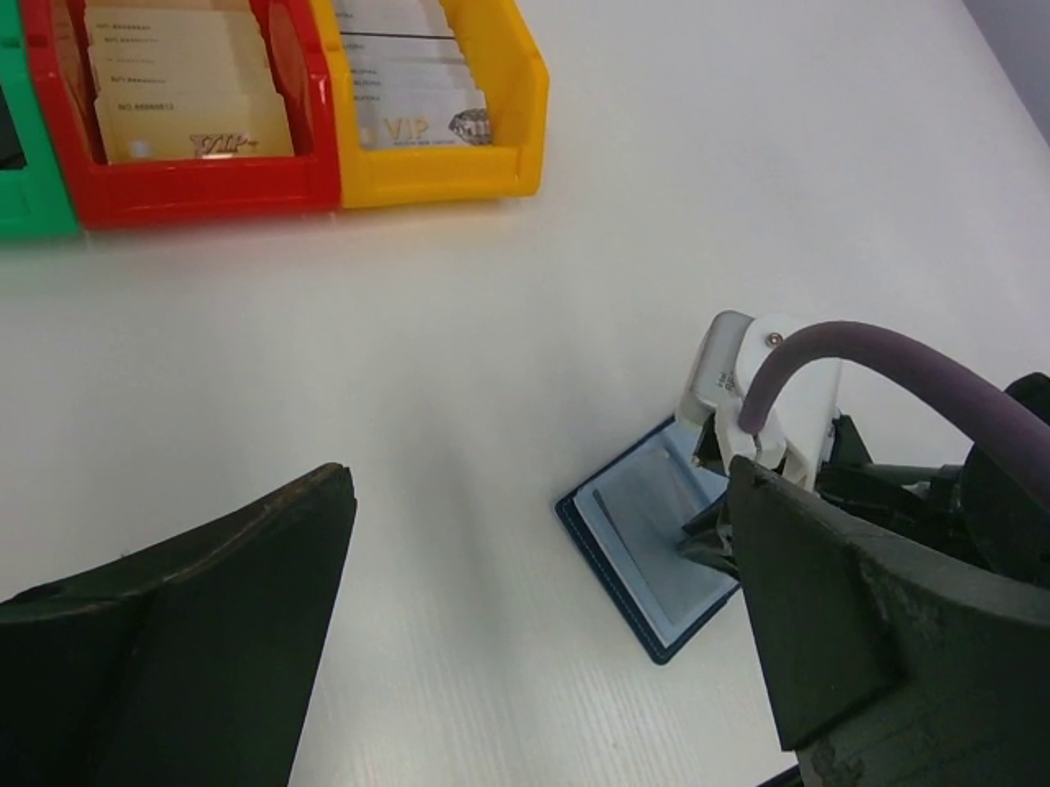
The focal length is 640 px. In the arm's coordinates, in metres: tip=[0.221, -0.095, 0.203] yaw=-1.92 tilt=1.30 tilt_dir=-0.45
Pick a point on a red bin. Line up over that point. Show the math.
Red bin: at (151, 192)
Spot straight below the gripper: (416, 581)
Gap right in the image ≈ -0.146 m
Gap up in the image ≈ 0.166 m
Image right, in the arm's axes = (cos(yaw), sin(yaw)) = (cos(-1.92), sin(-1.92)) = (-0.342, -0.940)
Image up, in the arm's axes = (-sin(yaw), cos(yaw)) = (0.940, -0.342)
Move = gap right · image right + gap up · image up = -0.146 · (-0.342, -0.940) + 0.166 · (0.940, -0.342) = (0.206, 0.080) m
Target = tip + move = (0.221, -0.095) + (0.206, 0.080) = (0.427, -0.015) m
Length of the move = √(0.206² + 0.080²) = 0.221 m
Lined up already (within 0.02 m)? 0.221 ≥ 0.02, so no
